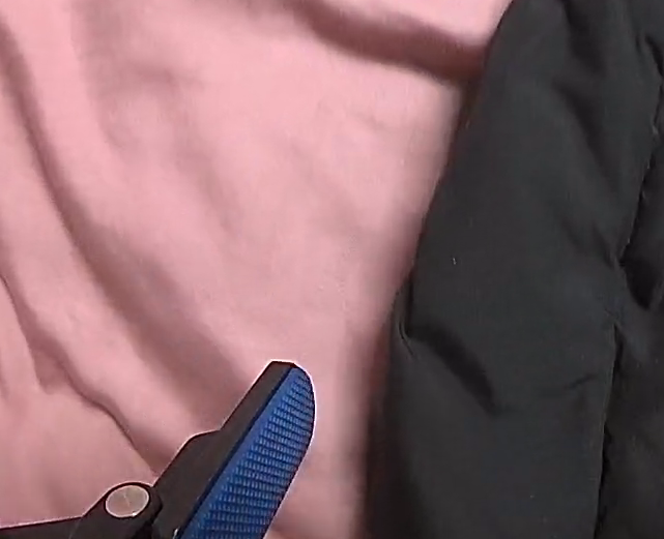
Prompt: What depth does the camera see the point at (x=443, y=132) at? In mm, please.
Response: About 157 millimetres.

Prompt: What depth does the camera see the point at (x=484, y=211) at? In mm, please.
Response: About 132 millimetres.

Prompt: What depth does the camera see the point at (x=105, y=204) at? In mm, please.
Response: About 160 millimetres.

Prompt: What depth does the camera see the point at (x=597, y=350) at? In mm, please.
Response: About 125 millimetres.

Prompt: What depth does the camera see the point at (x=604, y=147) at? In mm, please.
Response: About 126 millimetres.

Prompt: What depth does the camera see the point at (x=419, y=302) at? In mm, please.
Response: About 135 millimetres.

